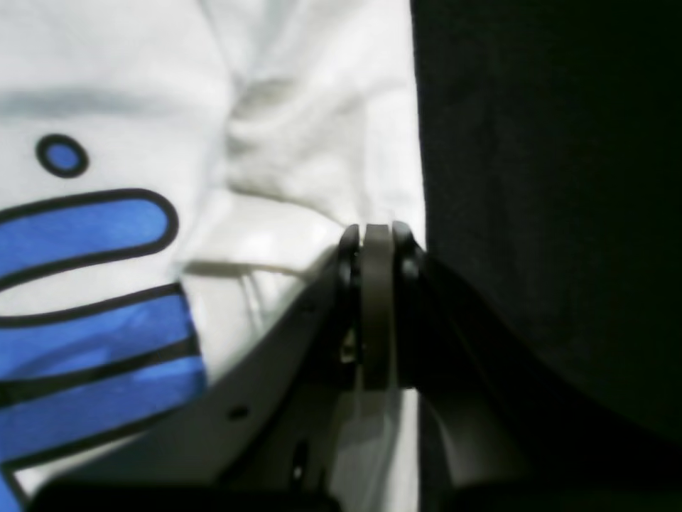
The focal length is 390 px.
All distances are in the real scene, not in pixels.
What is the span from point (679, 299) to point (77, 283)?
0.725ft

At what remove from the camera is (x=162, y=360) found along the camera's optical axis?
0.111 meters

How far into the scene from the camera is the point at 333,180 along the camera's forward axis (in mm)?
116

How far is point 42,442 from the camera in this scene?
105mm

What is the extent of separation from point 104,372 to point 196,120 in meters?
0.071

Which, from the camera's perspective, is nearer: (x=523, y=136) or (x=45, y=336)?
(x=45, y=336)

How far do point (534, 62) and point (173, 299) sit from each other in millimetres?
161

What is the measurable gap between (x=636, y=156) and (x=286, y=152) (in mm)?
153

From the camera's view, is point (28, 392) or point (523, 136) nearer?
point (28, 392)

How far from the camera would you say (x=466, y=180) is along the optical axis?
0.142 m

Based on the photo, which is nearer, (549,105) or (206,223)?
(206,223)

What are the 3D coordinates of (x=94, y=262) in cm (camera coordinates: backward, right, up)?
(-10.8, -6.3, -0.2)

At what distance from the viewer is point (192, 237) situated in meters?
0.109

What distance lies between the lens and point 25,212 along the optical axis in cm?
10.6

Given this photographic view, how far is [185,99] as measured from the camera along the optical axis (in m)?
0.111

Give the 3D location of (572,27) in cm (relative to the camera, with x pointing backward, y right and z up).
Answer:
(-16.1, 10.2, 10.1)

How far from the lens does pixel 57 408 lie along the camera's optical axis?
0.106 metres

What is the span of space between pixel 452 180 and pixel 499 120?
0.111 feet

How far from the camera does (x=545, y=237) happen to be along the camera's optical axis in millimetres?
147

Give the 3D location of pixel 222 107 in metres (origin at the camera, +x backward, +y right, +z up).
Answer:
(-0.114, -0.033, 0.042)
